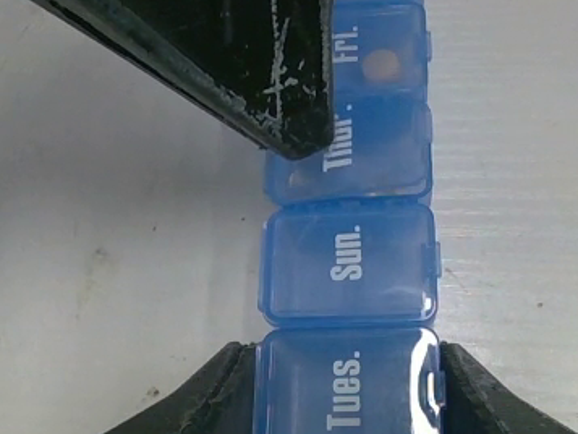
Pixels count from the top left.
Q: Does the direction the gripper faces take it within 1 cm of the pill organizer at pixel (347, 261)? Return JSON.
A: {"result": false}
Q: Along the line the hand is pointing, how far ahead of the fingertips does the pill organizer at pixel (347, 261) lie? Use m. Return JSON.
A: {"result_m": 0.011}
